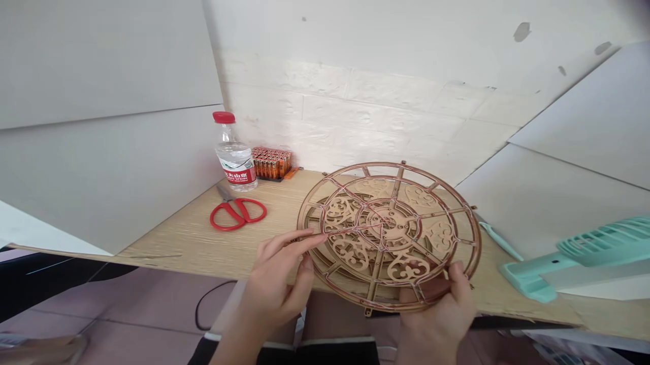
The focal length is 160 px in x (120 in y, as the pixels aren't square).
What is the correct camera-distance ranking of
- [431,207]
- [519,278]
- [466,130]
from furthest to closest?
[466,130], [519,278], [431,207]

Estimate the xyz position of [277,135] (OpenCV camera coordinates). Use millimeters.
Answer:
(-149, -182, 465)

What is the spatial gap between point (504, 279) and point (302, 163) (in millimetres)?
564

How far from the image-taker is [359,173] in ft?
1.832

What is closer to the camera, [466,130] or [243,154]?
[243,154]

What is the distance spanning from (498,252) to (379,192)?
33.4 centimetres

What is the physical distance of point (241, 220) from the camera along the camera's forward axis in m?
0.315

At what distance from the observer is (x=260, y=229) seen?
1.014 ft

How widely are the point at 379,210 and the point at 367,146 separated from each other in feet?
0.967

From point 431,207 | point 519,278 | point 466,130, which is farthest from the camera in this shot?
point 466,130

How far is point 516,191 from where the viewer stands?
1.328 ft

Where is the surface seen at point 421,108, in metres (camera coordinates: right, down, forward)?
(0.222, -0.233, 0.381)

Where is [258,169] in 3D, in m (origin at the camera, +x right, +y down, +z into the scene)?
(-0.190, -0.049, 0.433)

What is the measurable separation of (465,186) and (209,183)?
0.691m

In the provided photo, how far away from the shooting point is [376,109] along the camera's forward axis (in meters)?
0.391

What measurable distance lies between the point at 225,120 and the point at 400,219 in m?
0.357

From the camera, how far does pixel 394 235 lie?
0.760ft

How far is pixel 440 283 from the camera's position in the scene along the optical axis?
0.228 metres

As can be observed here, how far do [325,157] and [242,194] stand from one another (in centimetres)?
27.2

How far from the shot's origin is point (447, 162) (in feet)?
1.572

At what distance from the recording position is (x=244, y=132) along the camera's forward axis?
47.0cm

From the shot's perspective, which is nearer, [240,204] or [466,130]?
[240,204]

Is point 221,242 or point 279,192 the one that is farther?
point 279,192
